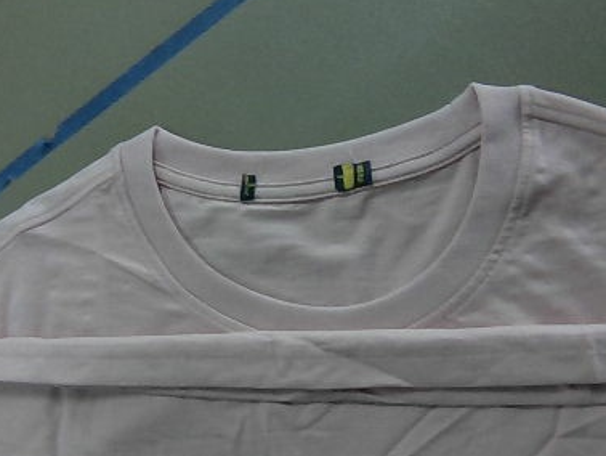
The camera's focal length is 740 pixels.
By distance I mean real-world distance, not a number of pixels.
(1) How far is the spot at (x=387, y=265) located from the spot at (x=475, y=21)? Roughly is fine.
Solution: approximately 113mm
(2) Along the viewing direction, how far away is the spot at (x=475, y=21)? Roughly is fine.
Solution: approximately 332mm
(3) From this vantage point, how far off is the spot at (x=324, y=116)? Roughly is fine.
Solution: approximately 346mm
(4) What's the z-distance of the spot at (x=387, y=265) from the camera? Roughly is fine.
Solution: approximately 327mm
(5) Which object, the spot at (x=582, y=309) or the spot at (x=188, y=90), has more distance to the camera?
Solution: the spot at (x=188, y=90)
